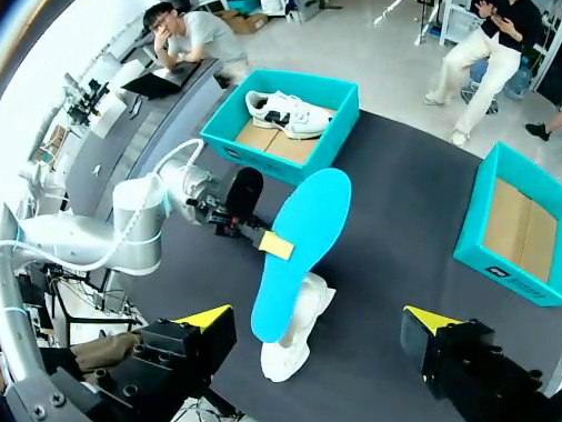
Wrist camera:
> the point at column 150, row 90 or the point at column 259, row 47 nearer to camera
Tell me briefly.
Closer: the point at column 150, row 90
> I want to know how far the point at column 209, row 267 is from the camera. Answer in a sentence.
The depth is 65.7 cm.
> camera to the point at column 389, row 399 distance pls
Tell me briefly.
38.2 cm or so.
